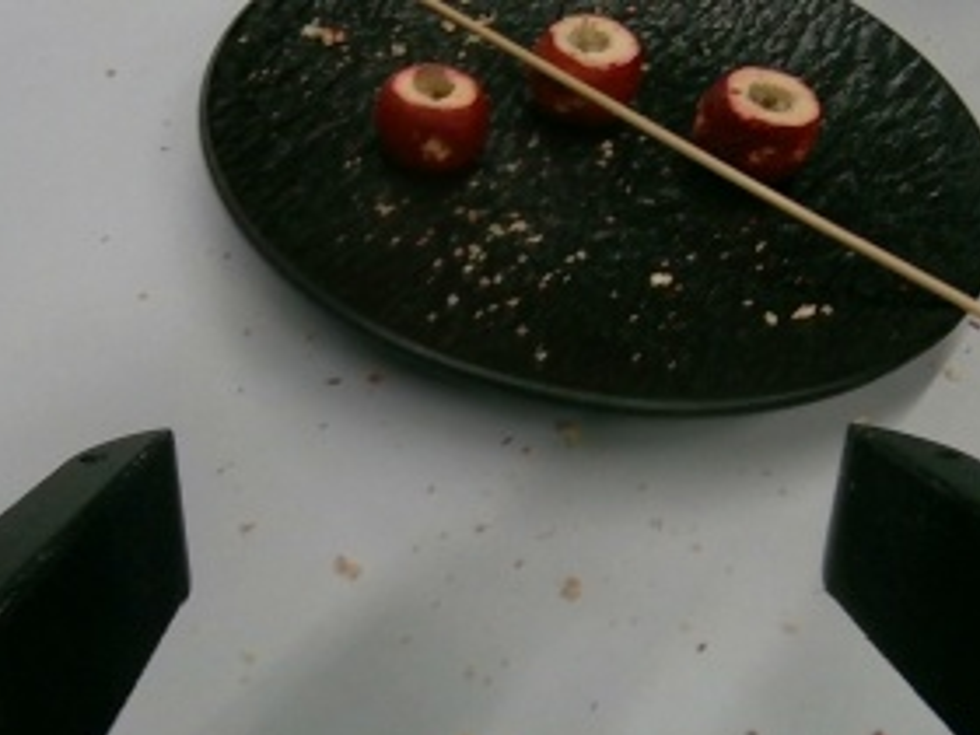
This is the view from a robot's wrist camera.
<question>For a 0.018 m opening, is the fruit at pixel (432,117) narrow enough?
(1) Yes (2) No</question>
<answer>2</answer>
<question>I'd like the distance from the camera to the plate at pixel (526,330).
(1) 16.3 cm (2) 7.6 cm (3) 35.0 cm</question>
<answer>1</answer>
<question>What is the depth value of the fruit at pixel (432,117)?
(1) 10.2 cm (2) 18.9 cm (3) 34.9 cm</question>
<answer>2</answer>
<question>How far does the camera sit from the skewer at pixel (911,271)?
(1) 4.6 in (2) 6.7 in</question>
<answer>2</answer>
